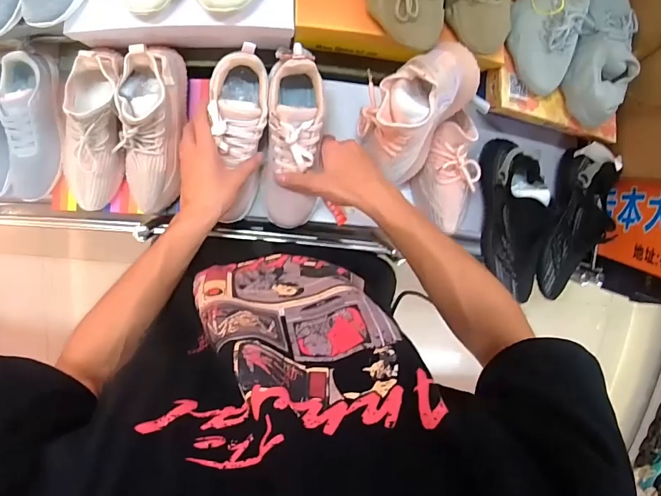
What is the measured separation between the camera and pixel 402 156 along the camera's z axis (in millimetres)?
561

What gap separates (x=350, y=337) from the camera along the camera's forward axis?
0.340 metres

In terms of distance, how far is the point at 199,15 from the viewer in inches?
18.44

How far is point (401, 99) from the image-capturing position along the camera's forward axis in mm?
477

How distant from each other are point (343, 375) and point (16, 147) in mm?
545

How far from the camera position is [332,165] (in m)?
0.533

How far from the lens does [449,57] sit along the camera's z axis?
0.478 metres

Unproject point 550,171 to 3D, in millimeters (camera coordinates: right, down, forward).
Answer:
(388, -131, 684)

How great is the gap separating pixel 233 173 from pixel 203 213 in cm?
7.3

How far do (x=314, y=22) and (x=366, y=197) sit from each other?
8.86 inches

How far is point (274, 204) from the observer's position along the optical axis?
598 millimetres

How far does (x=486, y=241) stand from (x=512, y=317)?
244 mm

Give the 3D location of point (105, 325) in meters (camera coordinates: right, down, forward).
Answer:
(-0.221, 0.077, 0.392)

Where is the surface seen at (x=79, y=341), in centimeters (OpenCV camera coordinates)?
(-24.4, 9.3, 37.4)

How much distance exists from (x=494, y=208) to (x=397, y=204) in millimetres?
223

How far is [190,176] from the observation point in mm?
494

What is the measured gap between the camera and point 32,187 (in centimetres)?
54.8
